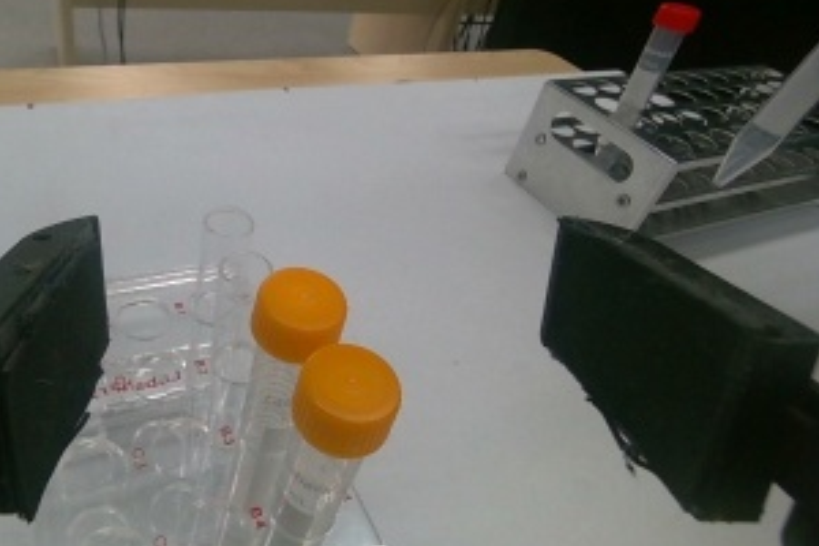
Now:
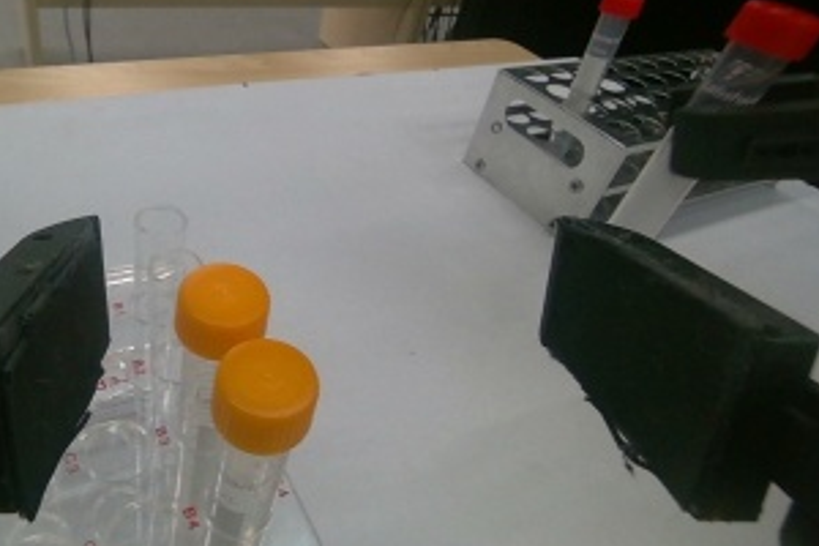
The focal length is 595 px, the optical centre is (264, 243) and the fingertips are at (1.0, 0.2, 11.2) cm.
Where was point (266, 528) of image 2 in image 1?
[330, 530]
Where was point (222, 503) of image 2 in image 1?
[291, 504]
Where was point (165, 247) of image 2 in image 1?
[231, 249]
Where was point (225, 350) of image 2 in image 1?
[307, 353]
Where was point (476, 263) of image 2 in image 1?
[519, 275]
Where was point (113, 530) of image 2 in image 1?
[176, 526]
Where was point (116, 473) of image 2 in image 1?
[173, 470]
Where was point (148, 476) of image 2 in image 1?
[210, 474]
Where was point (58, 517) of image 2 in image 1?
[116, 511]
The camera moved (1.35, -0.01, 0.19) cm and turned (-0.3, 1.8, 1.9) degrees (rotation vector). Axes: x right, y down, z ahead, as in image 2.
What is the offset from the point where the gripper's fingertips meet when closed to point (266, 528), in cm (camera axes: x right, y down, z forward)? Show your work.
In image 1: (330, 530)
Lens distortion: small
With the camera's turn undone = (330, 530) rotated by (0.3, -1.8, -1.9) degrees = (320, 523)
Disparity in x = 320 - 266 = 54 px
Pixels from centre = 320 - 264 = 56 px
Depth = (focal length * move right - pixels from centre * move ahead) / disparity = (595 * 1.35 - 56 * 0.19) / 54 = (803.25 - 10.64) / 54 = 792.61 / 54 = 14.7 cm
Right of the camera = (x - centre x) * depth / focal length = (266 - 264) * 14.7 / 595 = 0.0 cm
Down from the camera = (y - centre y) * depth / focal length = (528 - 243) * 14.7 / 595 = 7.0 cm
Offset = (right, down, depth) - fingertips = (0.0, 7.0, 14.7) - (1.0, 0.2, 11.2) = (-1.0, 6.8, 3.5) cm
If I closed now, would that point be between the fingertips? no
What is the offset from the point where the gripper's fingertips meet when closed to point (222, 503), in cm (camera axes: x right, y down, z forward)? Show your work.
In image 1: (291, 504)
Lens distortion: small
With the camera's turn undone = (291, 504) rotated by (0.3, -1.8, -1.9) degrees = (281, 499)
Disparity in x = 281 - 222 = 59 px
Pixels from centre = 281 - 264 = 17 px
Depth = (focal length * move right - pixels from centre * move ahead) / disparity = (595 * 1.35 - 17 * 0.19) / 59 = (803.25 - 3.23) / 59 = 800.02 / 59 = 13.6 cm
Right of the camera = (x - centre x) * depth / focal length = (222 - 264) * 13.6 / 595 = -1.0 cm
Down from the camera = (y - centre y) * depth / focal length = (503 - 243) * 13.6 / 595 = 5.9 cm
Offset = (right, down, depth) - fingertips = (-1.0, 5.9, 13.6) - (1.0, 0.2, 11.2) = (-2.0, 5.7, 2.4) cm
If I closed now, would that point be between the fingertips? no
